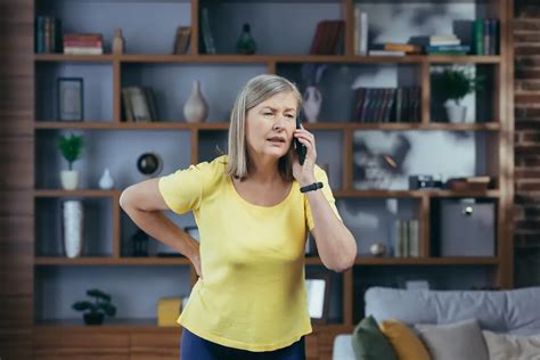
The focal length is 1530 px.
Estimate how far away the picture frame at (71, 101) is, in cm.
825.8
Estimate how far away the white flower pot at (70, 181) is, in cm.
823.0
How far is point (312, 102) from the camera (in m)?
8.296
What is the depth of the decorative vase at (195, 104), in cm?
823.0
